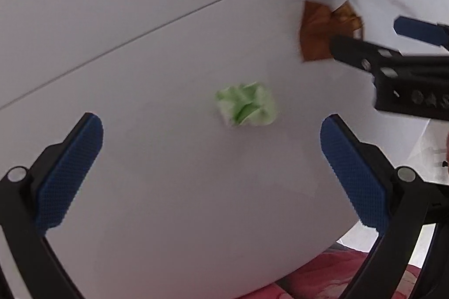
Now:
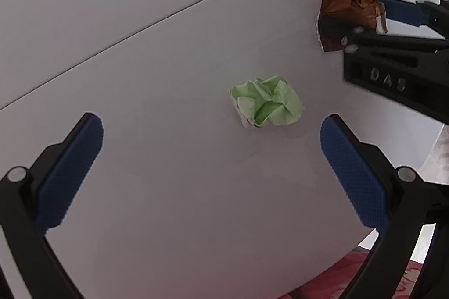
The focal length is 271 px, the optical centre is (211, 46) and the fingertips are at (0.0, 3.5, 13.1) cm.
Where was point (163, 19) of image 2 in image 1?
[156, 29]
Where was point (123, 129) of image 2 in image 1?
[118, 129]
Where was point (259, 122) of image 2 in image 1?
[238, 123]
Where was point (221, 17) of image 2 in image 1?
[209, 28]
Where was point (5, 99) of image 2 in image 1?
[10, 98]
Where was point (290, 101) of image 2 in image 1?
[267, 104]
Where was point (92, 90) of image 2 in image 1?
[90, 93]
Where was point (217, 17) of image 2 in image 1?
[205, 28]
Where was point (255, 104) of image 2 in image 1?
[236, 106]
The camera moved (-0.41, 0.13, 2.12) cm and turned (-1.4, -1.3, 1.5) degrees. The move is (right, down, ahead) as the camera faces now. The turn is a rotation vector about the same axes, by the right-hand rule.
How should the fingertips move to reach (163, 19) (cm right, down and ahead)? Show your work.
In image 1: (156, 29)
Lens distortion: small
With the camera's turn undone = (156, 29) rotated by (1.4, 1.3, -1.5) degrees = (162, 24)
Parallax in y = 24 − 19 = 5 px, too small to triangulate
Estimated depth ≈ 18.3 cm
Right of the camera = (x − centre x) × depth ÷ focal length = (163 − 211) × 18.3 ÷ 271 = -3.2 cm
Down from the camera = (y − centre y) × depth ÷ focal length = (19 − 46) × 18.3 ÷ 271 = -1.8 cm
Offset = (right, down, depth) − fingertips = (-3.2, -1.8, 18.3) − (0.0, 3.5, 13.1) = (-3.2, -5.3, 5.2) cm
Would closing now pinch that exact spot? no
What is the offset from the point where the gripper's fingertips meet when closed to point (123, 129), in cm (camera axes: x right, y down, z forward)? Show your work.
In image 1: (118, 129)
Lens distortion: too large to triangulate
Estimated depth ≈ 16.2 cm
Right of the camera ≈ -5.6 cm
Down from the camera ≈ 5.4 cm
Offset = (right, down, depth) − fingertips = (-5.6, 5.4, 16.2) − (0.0, 3.5, 13.1) = (-5.6, 1.9, 3.1) cm
Would closing now pinch that exact spot? no
